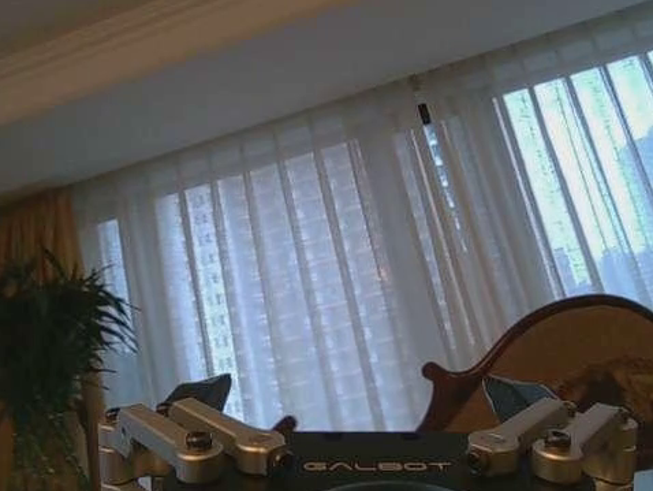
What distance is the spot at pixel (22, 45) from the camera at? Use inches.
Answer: 81.4
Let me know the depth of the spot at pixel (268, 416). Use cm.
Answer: 251.2
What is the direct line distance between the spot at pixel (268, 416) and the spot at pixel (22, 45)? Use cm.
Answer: 186.3
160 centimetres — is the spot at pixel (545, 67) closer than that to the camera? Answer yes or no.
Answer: No
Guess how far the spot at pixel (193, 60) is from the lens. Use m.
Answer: 2.002
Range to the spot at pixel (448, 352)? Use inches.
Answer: 94.9
